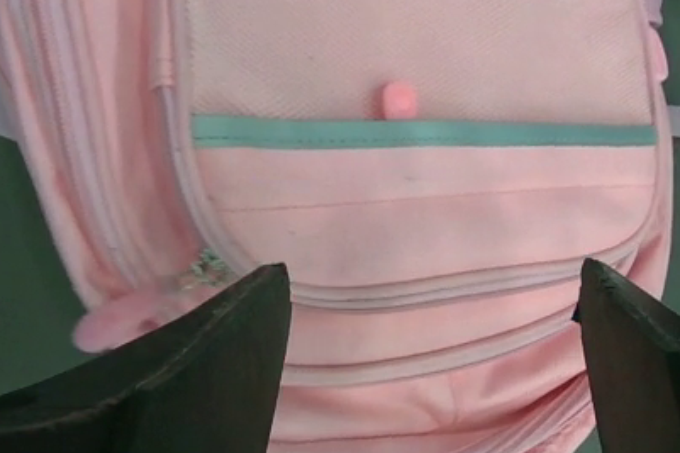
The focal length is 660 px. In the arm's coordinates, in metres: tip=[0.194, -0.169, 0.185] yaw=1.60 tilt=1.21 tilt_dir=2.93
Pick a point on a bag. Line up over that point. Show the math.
Bag: pixel (326, 31)
Going straight down, the gripper lands at: (319, 306)
Error right in the picture ≈ -0.004 m
Error up in the picture ≈ 0.088 m
Picture right, in the arm's axes = (cos(yaw), sin(yaw)) = (cos(1.60), sin(1.60)) = (-0.029, 1.000)
Picture up, in the arm's axes = (-sin(yaw), cos(yaw)) = (-1.000, -0.029)
Move = error right × picture right + error up × picture up = -0.004 × (-0.029, 1.000) + 0.088 × (-1.000, -0.029) = (-0.088, -0.007) m
Goal = tip + move = (0.194, -0.169) + (-0.088, -0.007) = (0.106, -0.176) m
Distance to move = √((-0.088)² + (-0.007)²) = 0.088 m
Already lined up (within 0.02 m)? 0.088 ≥ 0.02, so no
